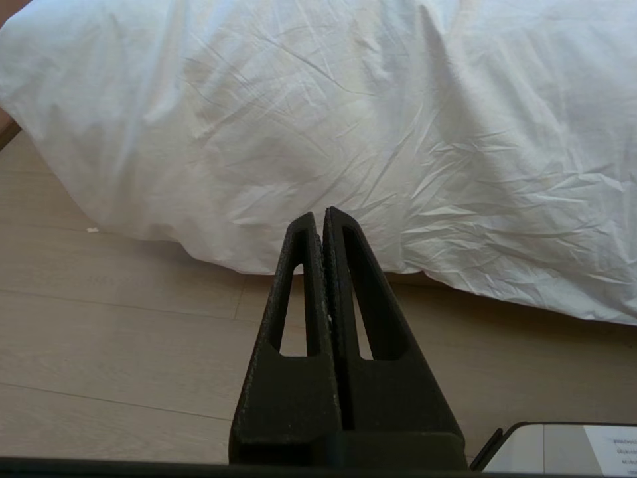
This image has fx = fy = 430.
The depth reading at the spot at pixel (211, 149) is 0.591 m.
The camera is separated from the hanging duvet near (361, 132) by 0.546 m.
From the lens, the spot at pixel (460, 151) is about 0.542 m away.
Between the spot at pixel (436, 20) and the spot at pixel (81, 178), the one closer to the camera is the spot at pixel (436, 20).
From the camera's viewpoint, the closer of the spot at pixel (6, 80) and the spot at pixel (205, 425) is the spot at pixel (6, 80).
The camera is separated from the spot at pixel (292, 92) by 0.538 m.
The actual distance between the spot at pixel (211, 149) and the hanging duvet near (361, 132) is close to 0.205 m.
